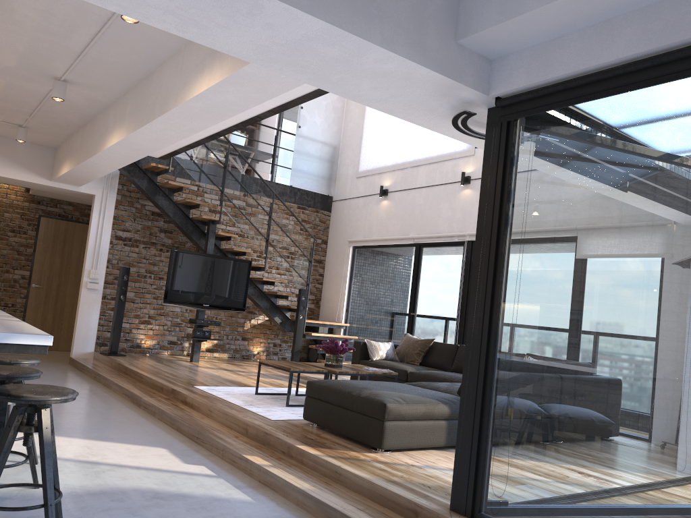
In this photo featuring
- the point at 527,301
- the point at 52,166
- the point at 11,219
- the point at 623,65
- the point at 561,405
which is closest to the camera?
the point at 623,65

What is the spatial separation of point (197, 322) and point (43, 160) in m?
2.95

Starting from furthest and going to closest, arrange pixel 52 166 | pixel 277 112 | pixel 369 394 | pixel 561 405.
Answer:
1. pixel 52 166
2. pixel 277 112
3. pixel 369 394
4. pixel 561 405

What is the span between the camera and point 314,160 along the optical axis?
10360 millimetres

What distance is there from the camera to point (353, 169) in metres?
10.3

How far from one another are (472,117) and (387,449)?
2214mm

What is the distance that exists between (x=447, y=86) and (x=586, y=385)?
1515 mm

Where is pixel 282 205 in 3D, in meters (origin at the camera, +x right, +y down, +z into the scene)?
(-1.06, -1.06, 10.06)

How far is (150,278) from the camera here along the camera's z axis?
8.77m

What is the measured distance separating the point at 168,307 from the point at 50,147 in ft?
8.91

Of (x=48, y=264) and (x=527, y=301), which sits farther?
(x=48, y=264)

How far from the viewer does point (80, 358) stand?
8.16 m

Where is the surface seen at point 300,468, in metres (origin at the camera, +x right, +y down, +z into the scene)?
(-0.29, 1.27, 3.80)

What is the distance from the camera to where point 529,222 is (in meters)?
2.86

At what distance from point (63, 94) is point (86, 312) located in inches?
152

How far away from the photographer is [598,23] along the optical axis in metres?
2.51

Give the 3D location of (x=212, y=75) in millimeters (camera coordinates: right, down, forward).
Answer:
(-827, -1204, 3732)

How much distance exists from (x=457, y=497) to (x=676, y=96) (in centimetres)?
204

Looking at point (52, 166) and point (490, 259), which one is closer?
point (490, 259)

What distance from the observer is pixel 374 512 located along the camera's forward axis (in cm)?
311

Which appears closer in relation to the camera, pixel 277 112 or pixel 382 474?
pixel 382 474

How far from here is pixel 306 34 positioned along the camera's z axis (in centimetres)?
251

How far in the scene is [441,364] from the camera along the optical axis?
727cm
